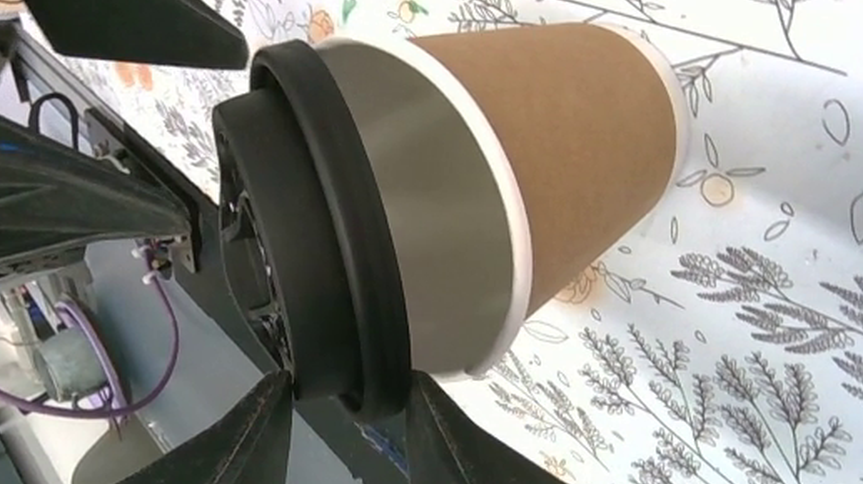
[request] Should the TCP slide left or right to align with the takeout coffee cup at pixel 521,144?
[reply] right
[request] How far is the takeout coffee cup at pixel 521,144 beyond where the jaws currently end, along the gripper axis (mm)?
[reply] 31 mm
